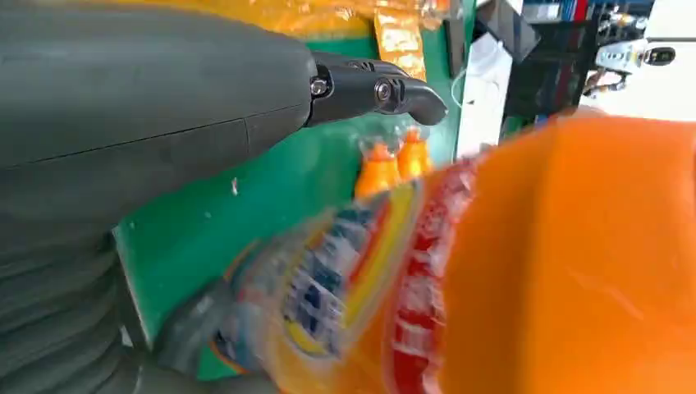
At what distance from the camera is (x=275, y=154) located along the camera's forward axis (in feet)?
1.217

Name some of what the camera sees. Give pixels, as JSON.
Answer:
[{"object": "bottle", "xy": [574, 263]}]

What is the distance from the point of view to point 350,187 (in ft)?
1.658

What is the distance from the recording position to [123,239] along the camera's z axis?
263 mm
